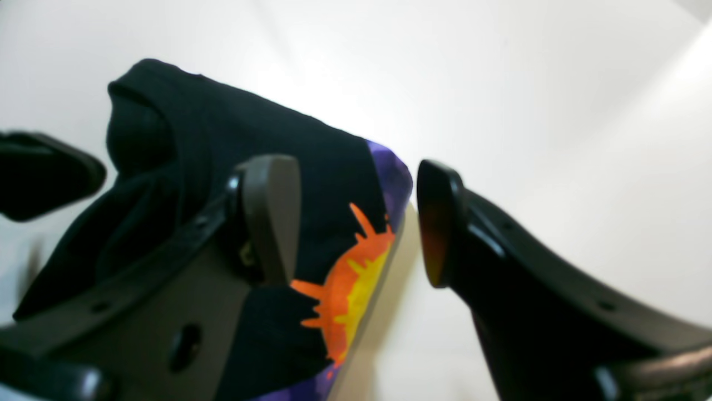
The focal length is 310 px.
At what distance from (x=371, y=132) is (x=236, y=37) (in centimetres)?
18.0

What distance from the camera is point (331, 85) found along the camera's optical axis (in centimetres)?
28.7

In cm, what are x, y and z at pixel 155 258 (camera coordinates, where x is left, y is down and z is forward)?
(4.5, 1.3, 6.8)

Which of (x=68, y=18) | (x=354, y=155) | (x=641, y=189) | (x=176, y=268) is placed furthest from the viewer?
(x=68, y=18)

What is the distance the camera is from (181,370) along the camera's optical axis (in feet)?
0.21

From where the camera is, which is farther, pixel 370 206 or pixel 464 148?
pixel 464 148

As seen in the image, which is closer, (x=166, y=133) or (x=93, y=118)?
(x=166, y=133)

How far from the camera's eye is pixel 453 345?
0.21 meters

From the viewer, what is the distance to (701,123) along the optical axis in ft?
0.88

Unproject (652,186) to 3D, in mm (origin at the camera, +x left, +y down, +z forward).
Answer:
(-243, -12, 248)

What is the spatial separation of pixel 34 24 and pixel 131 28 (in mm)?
113

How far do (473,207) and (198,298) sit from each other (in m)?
0.07

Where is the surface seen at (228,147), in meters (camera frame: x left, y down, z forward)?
(0.082, -0.034, 0.196)

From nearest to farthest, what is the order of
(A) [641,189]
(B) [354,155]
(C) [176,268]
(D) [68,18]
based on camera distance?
(C) [176,268] < (B) [354,155] < (A) [641,189] < (D) [68,18]

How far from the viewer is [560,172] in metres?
0.25

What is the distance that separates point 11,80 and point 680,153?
0.63m

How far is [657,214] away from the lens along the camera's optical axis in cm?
23.9

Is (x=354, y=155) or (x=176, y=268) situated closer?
(x=176, y=268)

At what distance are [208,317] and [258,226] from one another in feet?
0.08

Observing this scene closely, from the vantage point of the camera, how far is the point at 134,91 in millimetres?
201

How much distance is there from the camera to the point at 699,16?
12.46 inches

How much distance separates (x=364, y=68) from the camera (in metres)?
0.29

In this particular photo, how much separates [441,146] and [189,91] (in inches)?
7.72
